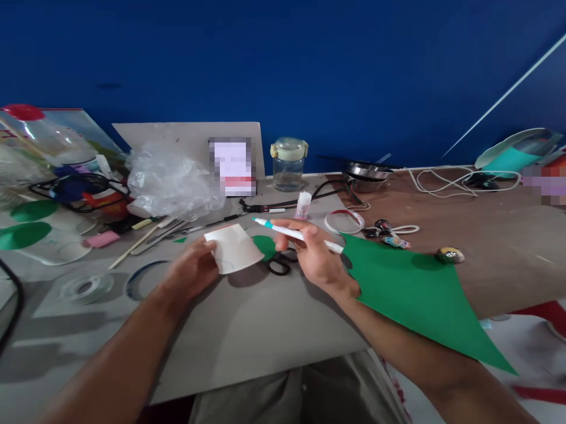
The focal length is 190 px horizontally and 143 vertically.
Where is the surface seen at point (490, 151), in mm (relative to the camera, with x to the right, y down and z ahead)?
(671, -262, 557)

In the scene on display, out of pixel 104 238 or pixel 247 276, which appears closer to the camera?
pixel 247 276

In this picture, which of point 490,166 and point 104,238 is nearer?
point 104,238

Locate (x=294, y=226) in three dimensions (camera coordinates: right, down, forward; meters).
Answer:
(0.014, 0.023, 0.221)

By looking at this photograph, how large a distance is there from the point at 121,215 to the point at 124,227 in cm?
3.3

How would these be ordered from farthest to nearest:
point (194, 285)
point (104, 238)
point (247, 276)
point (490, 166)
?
1. point (490, 166)
2. point (104, 238)
3. point (247, 276)
4. point (194, 285)

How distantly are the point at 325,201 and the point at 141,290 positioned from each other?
1.350ft

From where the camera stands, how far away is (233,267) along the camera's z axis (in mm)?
253

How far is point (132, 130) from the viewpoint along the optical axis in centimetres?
36.7

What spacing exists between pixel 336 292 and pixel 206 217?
1.054 ft

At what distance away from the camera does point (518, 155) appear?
525 millimetres

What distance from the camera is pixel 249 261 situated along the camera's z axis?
0.850 ft

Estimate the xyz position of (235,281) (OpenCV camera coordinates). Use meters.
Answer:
(-0.078, 0.154, 0.318)

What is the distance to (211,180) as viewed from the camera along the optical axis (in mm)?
399

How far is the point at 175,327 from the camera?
252 millimetres

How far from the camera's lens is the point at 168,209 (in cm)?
34.5

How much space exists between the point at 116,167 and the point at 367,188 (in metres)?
0.586

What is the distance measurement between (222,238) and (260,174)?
0.323 meters

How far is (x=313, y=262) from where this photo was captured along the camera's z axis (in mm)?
204

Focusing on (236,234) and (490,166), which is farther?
(490,166)

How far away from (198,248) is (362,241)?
0.957ft

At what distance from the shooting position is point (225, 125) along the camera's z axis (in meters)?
0.384

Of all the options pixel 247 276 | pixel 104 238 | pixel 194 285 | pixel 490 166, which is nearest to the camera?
pixel 194 285
